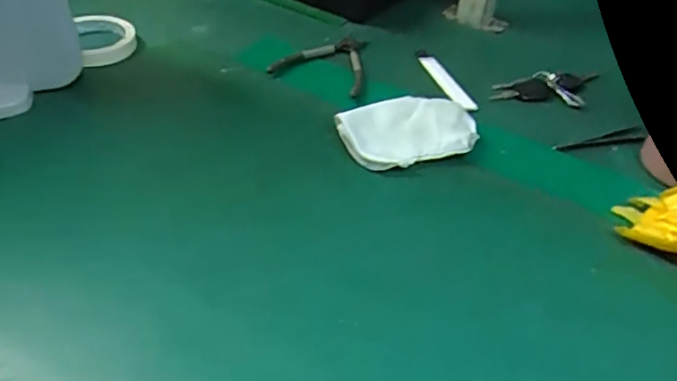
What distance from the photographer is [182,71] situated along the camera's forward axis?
58.1cm

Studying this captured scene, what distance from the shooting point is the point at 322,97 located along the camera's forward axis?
59.8cm

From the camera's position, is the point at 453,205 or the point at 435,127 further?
the point at 435,127

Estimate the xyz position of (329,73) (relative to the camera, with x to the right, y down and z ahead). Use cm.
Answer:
(-1.0, -13.5, 62.9)

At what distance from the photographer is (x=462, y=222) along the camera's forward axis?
0.460 m

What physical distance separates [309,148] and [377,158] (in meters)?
0.069

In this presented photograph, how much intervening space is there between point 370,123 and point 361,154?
0.032m

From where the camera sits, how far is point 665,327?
40.3 centimetres

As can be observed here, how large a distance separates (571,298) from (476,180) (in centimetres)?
14.0

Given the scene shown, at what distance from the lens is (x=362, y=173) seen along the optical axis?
1.663ft

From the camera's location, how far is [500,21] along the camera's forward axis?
2.532 ft

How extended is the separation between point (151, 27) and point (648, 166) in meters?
0.664

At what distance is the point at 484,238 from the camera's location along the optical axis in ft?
1.482

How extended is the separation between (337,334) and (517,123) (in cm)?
33.1

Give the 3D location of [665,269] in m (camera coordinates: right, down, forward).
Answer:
(0.266, 0.065, 0.444)

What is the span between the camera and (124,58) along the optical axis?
63.0cm

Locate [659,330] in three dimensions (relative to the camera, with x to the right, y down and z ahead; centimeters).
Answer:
(23.6, 10.3, 40.1)

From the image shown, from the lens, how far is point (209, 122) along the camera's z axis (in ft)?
1.738

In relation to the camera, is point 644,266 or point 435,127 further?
point 435,127

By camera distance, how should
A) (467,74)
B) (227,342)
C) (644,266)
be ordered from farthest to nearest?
(467,74)
(644,266)
(227,342)

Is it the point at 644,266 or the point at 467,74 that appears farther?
the point at 467,74

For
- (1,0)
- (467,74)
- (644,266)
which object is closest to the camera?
(644,266)

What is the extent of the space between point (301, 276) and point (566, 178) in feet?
0.925
